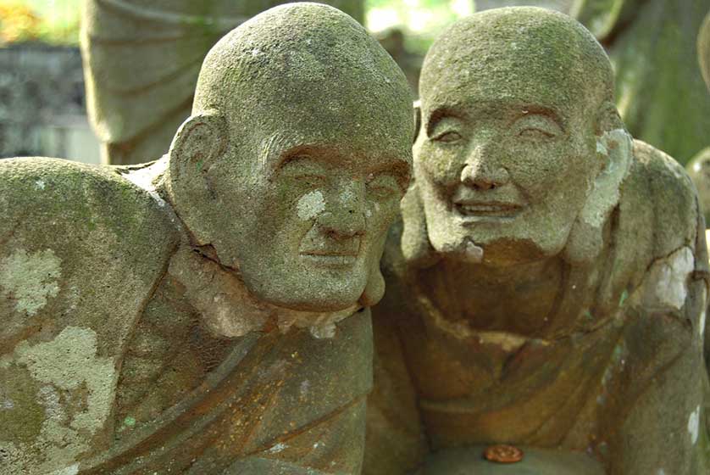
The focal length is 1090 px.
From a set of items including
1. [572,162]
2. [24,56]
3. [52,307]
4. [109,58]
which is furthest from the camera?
[24,56]

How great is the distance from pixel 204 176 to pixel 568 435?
3.73ft

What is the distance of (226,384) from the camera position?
183cm

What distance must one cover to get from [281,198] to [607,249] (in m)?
0.81

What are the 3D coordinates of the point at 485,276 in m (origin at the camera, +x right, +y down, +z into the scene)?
(0.26, 0.08, 2.20)

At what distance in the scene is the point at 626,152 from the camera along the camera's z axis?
2.15 m

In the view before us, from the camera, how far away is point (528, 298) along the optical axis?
222 cm

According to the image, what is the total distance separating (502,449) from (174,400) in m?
0.94

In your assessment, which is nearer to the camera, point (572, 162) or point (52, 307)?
point (52, 307)

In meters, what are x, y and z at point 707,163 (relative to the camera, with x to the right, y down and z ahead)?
(1.04, -0.22, 3.22)

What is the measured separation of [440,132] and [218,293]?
530mm

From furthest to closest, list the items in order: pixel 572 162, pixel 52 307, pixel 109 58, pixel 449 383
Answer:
pixel 109 58
pixel 449 383
pixel 572 162
pixel 52 307

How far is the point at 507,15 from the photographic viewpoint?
6.65 feet

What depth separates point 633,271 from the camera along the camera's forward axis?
2256 mm

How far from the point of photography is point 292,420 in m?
1.89

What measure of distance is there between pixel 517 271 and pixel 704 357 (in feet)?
2.76

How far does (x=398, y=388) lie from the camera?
8.18ft

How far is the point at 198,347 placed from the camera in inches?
71.3

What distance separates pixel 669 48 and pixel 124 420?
3.22 m

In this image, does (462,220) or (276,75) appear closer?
(276,75)

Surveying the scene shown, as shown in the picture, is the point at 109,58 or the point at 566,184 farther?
the point at 109,58

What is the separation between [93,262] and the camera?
1.71 meters

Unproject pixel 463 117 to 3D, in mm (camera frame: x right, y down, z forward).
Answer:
(200, -220, 1999)
